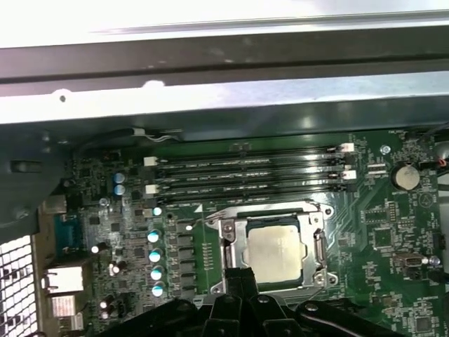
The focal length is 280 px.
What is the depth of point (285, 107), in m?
0.076
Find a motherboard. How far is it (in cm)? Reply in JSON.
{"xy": [331, 215], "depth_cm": 22.5}
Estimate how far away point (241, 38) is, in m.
0.070
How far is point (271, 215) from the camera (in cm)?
22.0
